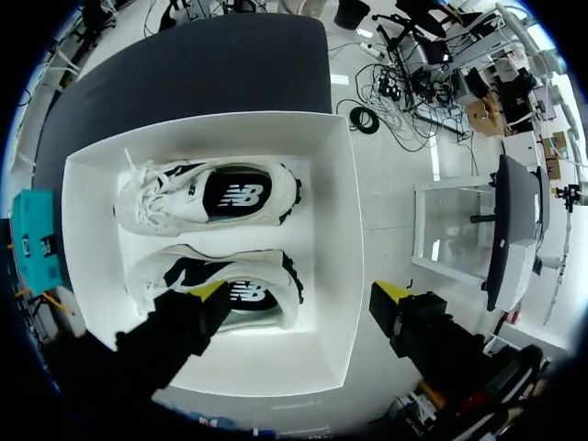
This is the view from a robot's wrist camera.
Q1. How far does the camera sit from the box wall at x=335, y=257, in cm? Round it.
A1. 21 cm.

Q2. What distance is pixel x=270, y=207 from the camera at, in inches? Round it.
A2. 7 in.

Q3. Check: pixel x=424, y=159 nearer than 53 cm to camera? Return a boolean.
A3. False

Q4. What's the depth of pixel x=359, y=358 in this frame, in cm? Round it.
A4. 122 cm.

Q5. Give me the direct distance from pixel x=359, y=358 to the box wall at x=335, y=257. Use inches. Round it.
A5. 63 in.

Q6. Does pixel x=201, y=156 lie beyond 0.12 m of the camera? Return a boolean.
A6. True

